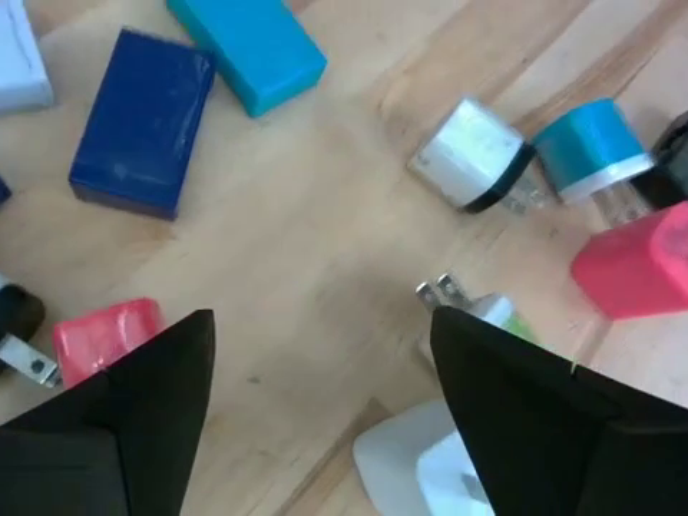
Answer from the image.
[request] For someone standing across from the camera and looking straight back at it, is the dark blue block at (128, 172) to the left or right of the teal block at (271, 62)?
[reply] right
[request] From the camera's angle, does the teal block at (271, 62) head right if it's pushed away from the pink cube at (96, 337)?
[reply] yes
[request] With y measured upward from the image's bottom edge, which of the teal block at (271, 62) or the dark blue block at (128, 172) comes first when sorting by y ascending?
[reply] the dark blue block
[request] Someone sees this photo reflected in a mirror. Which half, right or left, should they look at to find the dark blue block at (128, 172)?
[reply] right
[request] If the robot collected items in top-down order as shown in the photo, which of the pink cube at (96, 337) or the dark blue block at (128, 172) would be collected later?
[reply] the pink cube
